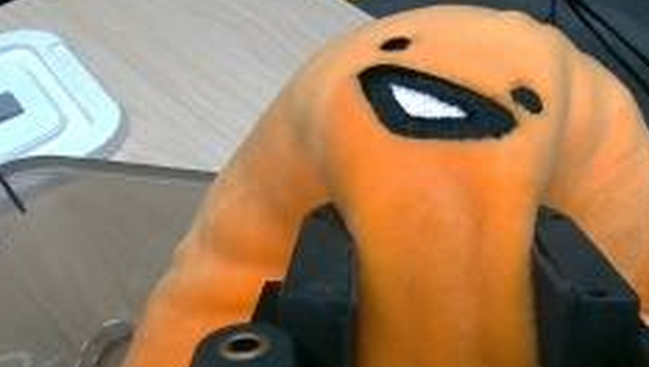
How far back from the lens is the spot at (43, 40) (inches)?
21.2 inches.
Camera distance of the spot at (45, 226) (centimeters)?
31.4 centimeters.
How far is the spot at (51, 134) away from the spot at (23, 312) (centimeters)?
17.8 centimeters.
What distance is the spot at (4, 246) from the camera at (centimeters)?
30.5 centimeters.
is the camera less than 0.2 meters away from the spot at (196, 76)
Nope.
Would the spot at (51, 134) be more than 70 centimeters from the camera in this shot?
Nope.
